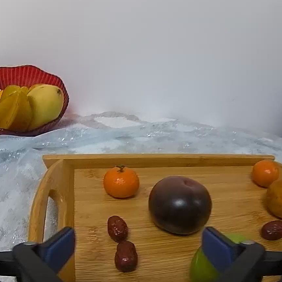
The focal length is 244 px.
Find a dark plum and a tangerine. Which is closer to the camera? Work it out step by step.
Dark plum: pixel (180, 204), depth ≈ 22.0 cm
Tangerine: pixel (121, 182), depth ≈ 26.6 cm
Comparison: 22.0 < 26.6
Closer: dark plum
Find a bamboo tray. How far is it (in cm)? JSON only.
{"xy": [63, 161], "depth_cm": 30.4}
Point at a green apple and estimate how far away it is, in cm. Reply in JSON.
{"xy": [202, 272], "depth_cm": 16.2}
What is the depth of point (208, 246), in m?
0.126
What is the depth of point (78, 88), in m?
0.593
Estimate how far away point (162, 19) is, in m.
0.526
